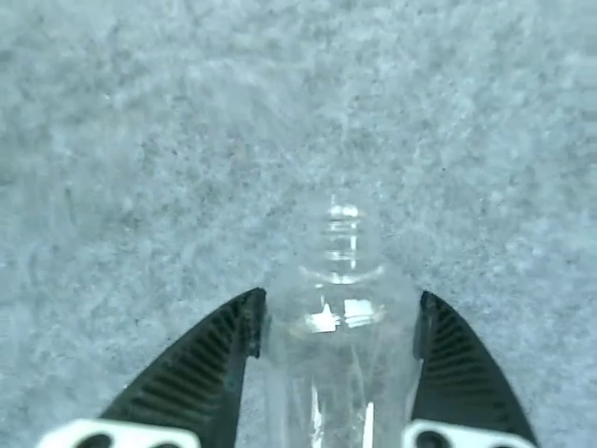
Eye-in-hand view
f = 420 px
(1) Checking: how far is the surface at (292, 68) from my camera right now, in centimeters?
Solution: 12.8 cm
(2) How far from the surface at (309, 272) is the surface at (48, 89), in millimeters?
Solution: 98 mm
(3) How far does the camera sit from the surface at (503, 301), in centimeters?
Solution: 15.1 cm
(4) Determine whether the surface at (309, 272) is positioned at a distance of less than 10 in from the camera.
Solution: yes
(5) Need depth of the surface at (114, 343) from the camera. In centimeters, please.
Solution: 15.2 cm
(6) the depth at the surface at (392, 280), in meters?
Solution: 0.139 m
